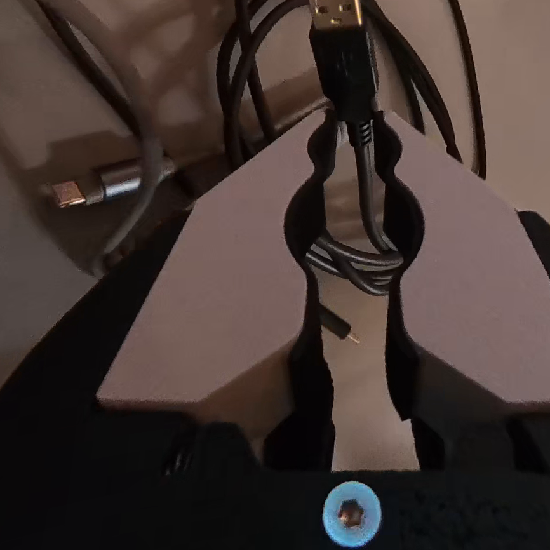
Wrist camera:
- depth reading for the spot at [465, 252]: 84 millimeters
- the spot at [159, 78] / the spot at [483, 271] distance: 142 millimeters
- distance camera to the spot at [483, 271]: 80 millimeters
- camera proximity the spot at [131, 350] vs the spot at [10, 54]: the spot at [131, 350]
